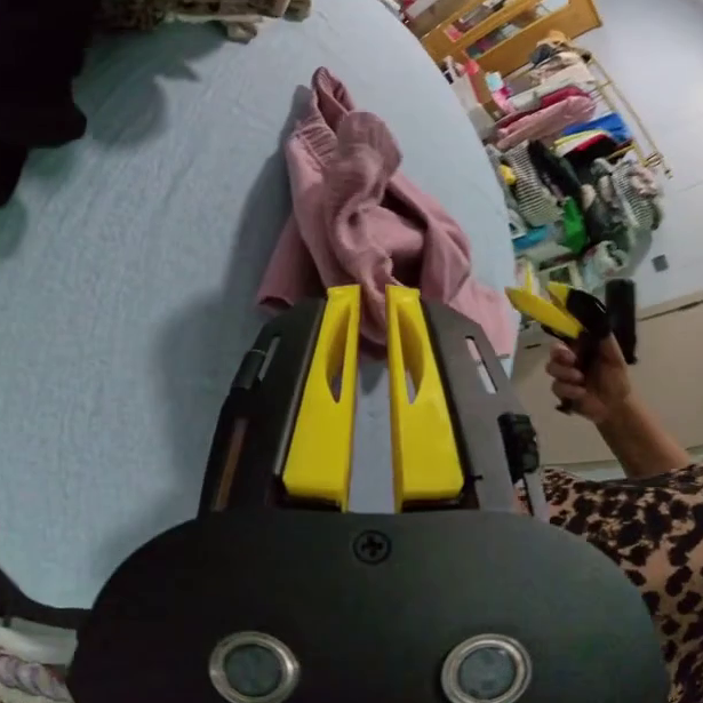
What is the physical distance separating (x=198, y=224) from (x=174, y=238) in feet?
0.072

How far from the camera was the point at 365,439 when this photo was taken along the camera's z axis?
28.7cm

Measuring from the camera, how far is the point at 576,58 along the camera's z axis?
133.8 cm

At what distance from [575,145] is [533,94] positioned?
58.6cm

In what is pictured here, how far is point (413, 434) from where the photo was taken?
7.5 cm

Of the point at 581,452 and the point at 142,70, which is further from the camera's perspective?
the point at 581,452

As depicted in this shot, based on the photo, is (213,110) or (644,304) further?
(644,304)

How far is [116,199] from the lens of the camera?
0.169 m

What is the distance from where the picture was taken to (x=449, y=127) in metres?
0.549

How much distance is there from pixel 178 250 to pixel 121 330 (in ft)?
0.222

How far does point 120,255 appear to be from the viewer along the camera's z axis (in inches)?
6.78

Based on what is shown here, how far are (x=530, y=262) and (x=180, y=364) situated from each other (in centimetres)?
200.9

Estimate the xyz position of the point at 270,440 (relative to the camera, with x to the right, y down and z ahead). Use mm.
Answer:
(-19, 21, 74)

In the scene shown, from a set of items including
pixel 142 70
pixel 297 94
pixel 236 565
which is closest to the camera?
pixel 236 565

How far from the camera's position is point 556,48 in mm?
1382

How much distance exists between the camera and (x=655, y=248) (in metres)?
1.421

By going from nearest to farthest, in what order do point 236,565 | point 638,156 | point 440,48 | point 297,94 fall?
point 236,565, point 297,94, point 638,156, point 440,48

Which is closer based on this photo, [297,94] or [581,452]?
[297,94]

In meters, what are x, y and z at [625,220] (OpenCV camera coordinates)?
(1.545, -0.674, 1.301)

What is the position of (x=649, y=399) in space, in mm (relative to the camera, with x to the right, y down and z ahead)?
(1770, 375, 1438)

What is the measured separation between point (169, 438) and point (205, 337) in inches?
2.75

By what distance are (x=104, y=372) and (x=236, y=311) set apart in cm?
9.9

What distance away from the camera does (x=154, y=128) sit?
18.5 cm
